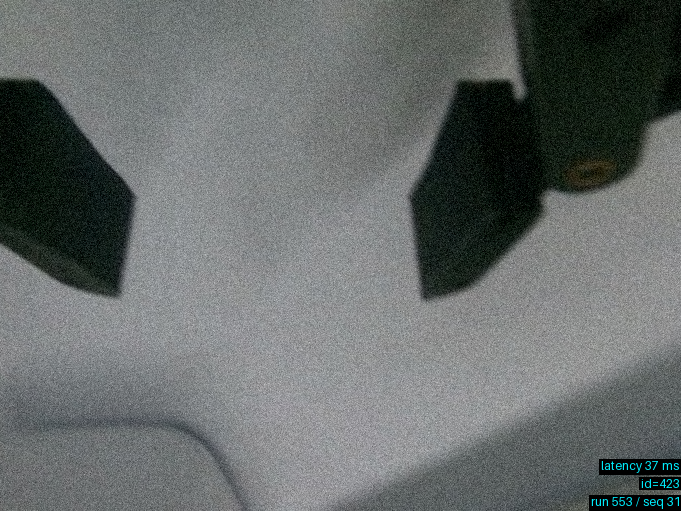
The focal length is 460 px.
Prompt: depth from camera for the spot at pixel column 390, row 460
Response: 8 in

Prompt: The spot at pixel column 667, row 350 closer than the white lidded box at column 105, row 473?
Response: yes

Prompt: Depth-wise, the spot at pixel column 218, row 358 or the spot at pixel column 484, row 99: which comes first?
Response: the spot at pixel column 484, row 99

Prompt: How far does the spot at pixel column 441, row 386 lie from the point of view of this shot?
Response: 7 in

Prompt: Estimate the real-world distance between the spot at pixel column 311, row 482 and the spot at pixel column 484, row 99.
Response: 8 in

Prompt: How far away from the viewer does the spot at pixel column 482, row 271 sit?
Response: 4 in

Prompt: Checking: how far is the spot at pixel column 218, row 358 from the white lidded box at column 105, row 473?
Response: 3 in

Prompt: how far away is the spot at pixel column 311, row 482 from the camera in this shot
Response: 9 in

